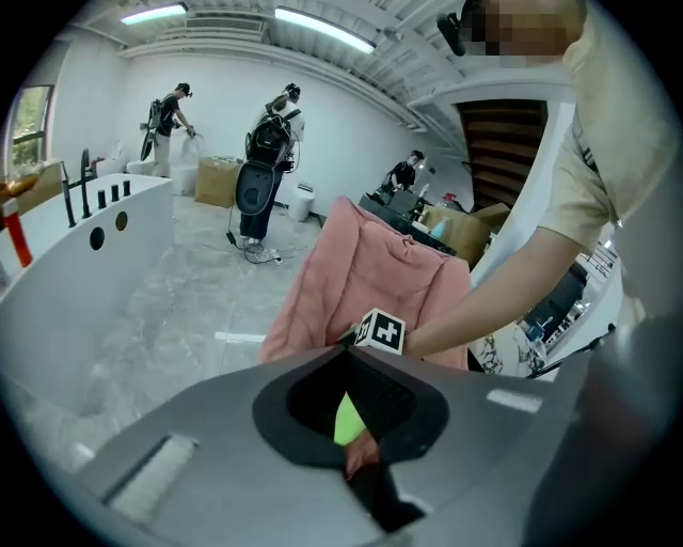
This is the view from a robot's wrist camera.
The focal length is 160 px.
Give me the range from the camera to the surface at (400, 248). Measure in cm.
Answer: 56.4 centimeters.
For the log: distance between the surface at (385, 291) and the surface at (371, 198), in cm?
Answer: 130.0 centimeters.
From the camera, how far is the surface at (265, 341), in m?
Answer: 0.299 meters.
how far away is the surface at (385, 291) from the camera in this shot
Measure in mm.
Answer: 584 millimeters.
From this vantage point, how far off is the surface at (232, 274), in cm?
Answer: 113.6 centimeters.
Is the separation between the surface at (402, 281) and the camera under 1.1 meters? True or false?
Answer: True.
